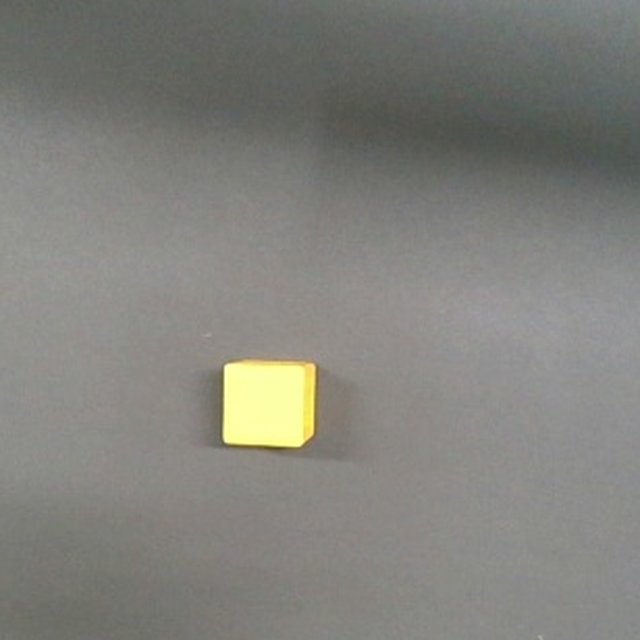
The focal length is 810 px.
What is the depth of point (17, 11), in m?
0.52
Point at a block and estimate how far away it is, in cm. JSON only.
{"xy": [267, 391], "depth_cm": 49.1}
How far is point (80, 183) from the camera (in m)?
0.53
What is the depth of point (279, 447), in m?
0.54
